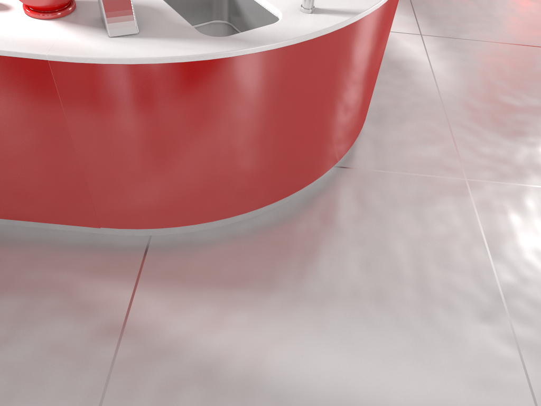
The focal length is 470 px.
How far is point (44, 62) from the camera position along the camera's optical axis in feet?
4.45

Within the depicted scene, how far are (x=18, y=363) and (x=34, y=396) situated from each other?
0.46 feet

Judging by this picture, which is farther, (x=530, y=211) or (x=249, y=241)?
(x=530, y=211)

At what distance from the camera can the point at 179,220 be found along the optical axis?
75.6 inches

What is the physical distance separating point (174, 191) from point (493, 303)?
137cm

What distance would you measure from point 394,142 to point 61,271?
69.9 inches

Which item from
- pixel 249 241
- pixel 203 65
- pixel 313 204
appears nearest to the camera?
pixel 203 65

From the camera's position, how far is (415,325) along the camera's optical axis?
1.83 m

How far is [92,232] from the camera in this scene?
201 centimetres

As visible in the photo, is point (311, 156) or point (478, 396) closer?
point (478, 396)

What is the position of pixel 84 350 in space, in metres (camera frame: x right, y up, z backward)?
(-0.66, -0.52, -1.67)

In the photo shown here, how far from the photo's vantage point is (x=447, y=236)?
2.15 metres

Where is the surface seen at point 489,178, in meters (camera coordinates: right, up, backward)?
(1.14, 0.12, -2.43)

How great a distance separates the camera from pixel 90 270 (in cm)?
189

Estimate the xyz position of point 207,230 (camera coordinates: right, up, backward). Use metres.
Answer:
(-0.28, -0.12, -2.07)

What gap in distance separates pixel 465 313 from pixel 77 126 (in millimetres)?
1614

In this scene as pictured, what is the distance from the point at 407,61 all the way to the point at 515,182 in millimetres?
1167

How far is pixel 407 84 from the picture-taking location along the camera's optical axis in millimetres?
2968

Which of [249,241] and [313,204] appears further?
[313,204]

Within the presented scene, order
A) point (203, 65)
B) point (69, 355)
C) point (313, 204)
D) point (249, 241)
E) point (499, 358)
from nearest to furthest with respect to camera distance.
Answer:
point (203, 65)
point (69, 355)
point (499, 358)
point (249, 241)
point (313, 204)

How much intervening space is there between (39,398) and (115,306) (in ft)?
1.28

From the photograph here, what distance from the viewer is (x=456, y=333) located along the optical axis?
1.82m

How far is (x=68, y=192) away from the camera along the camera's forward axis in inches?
69.7
